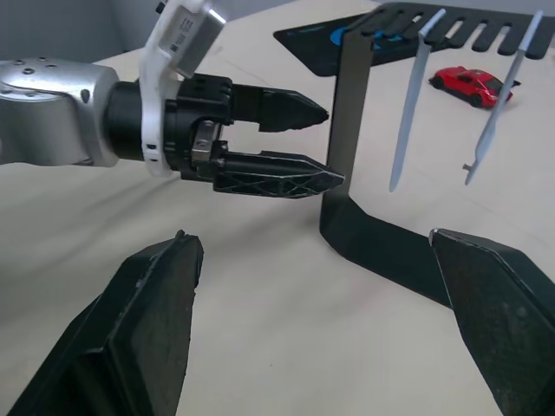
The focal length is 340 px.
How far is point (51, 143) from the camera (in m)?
0.20
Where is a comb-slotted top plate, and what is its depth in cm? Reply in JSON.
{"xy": [394, 17], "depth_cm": 16.3}
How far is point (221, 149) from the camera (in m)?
0.21
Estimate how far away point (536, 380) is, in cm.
6.2
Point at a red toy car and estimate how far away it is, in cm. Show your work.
Pixel: (474, 86)
Endpoints: (459, 97), (473, 69)
Apparent size = sqrt((473 - 459)**2 + (97 - 69)**2) = 31 px
Physical size ~ 4.0 cm
Distance from the camera = focal length * physical size / apparent size = 340 * 4.0 / 31 = 43.9 cm
